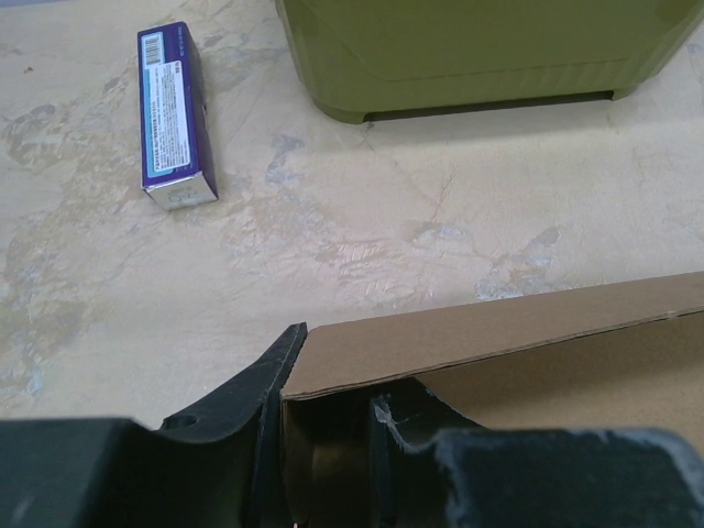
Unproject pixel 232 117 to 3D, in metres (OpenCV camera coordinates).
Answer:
(-0.123, -0.146, 0.414)

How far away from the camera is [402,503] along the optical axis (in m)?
0.056

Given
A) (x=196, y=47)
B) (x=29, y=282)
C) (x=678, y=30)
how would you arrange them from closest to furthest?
1. (x=678, y=30)
2. (x=29, y=282)
3. (x=196, y=47)

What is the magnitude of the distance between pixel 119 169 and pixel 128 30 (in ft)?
0.632

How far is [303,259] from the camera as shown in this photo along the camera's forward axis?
350 millimetres

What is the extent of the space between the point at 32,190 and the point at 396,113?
0.345 metres

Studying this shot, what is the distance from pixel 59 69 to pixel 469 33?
426 mm

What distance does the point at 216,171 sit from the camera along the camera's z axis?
38.9 centimetres

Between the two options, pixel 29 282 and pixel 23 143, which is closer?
pixel 29 282

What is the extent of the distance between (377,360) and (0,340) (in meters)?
0.366

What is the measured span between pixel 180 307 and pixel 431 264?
202mm

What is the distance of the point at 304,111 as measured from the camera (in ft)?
1.352

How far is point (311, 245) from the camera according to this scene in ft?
1.164

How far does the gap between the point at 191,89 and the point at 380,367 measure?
0.367 metres

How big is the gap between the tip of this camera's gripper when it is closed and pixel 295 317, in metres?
0.188

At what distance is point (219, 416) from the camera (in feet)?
0.250

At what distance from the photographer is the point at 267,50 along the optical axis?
1.468 feet

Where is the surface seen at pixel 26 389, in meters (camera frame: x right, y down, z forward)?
(-0.249, 0.092, 0.318)

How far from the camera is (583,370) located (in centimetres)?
17.0

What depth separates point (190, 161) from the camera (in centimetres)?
34.6

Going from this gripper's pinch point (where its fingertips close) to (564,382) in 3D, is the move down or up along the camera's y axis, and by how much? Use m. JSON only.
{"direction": "down", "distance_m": 0.020}

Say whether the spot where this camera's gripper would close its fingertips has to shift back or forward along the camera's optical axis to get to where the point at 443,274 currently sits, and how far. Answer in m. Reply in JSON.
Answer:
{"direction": "forward", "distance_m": 0.192}

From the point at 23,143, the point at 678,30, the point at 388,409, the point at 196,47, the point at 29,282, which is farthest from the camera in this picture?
the point at 196,47

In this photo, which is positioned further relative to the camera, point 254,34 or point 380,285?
point 254,34

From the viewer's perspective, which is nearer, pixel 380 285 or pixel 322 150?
pixel 380 285

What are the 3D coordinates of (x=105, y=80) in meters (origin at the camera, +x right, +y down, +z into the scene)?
(-0.265, -0.194, 0.441)

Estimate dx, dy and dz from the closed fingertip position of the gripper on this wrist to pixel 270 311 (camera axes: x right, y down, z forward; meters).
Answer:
(-0.061, 0.010, 0.186)
